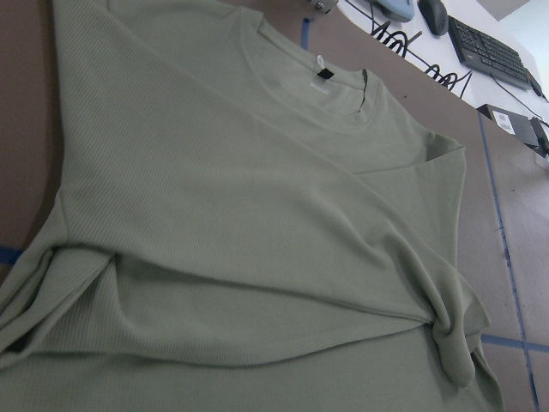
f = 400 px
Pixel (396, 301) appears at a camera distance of 40.5 centimetres.
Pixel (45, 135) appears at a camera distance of 25.8 centimetres.
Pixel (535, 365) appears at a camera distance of 55.0 centimetres.
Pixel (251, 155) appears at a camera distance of 35.7 centimetres.
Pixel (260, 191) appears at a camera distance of 34.9 centimetres.
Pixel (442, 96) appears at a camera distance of 64.0 centimetres.
